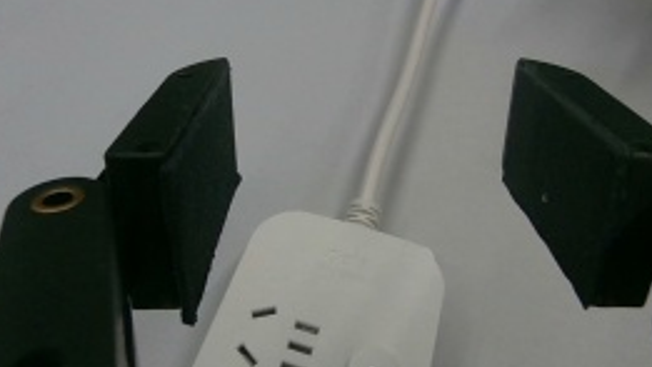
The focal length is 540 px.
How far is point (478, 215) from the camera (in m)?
0.23
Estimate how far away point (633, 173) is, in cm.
7.5
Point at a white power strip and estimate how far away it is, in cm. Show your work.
Pixel: (313, 338)
Edges: (217, 314), (433, 350)
Size in the image = sqrt((433 - 217)^2 + (350 - 314)^2) = 219 px
Real size ≈ 6.8 cm
Distance from the camera = focal length * real size / size in the image = 540 * 6.8 / 219 = 16.8 cm
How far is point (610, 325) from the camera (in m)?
0.20
